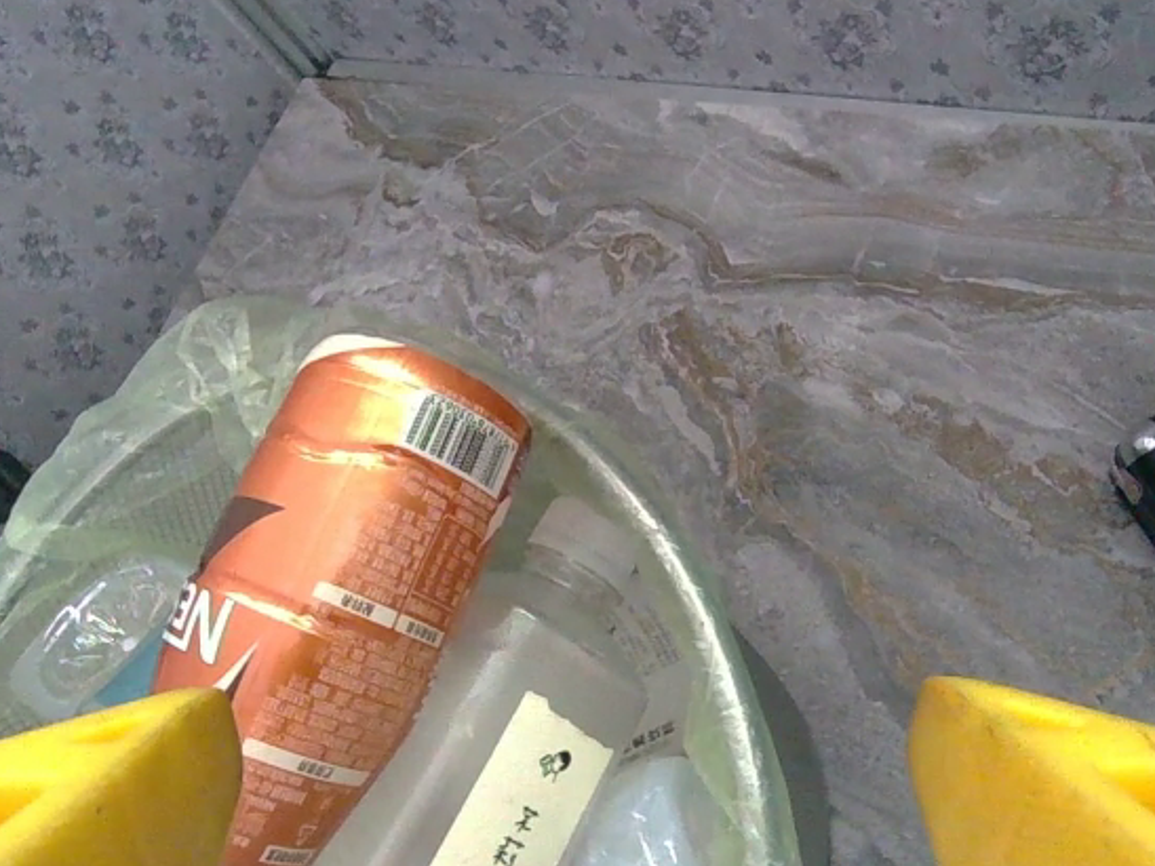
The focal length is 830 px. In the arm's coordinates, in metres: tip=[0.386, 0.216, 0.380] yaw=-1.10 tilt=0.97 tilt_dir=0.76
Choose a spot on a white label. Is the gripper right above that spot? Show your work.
White label: at (500, 854)
Spot straight below the gripper: (730, 765)
Error right in the picture ≈ -0.058 m
Error up in the picture ≈ -0.015 m
Picture right, in the arm's axes = (cos(yaw), sin(yaw)) = (cos(-1.10), sin(-1.10)) = (0.454, -0.891)
Picture up, in the arm's axes = (-sin(yaw), cos(yaw)) = (0.891, 0.454)
Move = error right · picture right + error up · picture up = -0.058 · (0.454, -0.891) + (-0.015) · (0.891, 0.454) = (-0.040, 0.045) m
New position = tip + move = (0.386, 0.216) + (-0.040, 0.045) = (0.346, 0.261) m
Length of the move = √((-0.040)² + 0.045²) = 0.060 m
Lined up (within 0.02 m)? 0.060 ≥ 0.02, so no
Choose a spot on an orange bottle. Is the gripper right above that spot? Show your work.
Orange bottle: at (344, 553)
Spot straight below the gripper: (730, 765)
Error right in the picture ≈ -0.063 m
Error up in the picture ≈ 0.039 m
Picture right, in the arm's axes = (cos(yaw), sin(yaw)) = (cos(-1.10), sin(-1.10)) = (0.454, -0.891)
Picture up, in the arm's axes = (-sin(yaw), cos(yaw)) = (0.891, 0.454)
Move = error right · picture right + error up · picture up = -0.063 · (0.454, -0.891) + 0.039 · (0.891, 0.454) = (0.006, 0.074) m
New position = tip + move = (0.386, 0.216) + (0.006, 0.074) = (0.392, 0.290) m
Length of the move = √(0.006² + 0.074²) = 0.074 m
Lined up (within 0.02 m)? 0.074 ≥ 0.02, so no
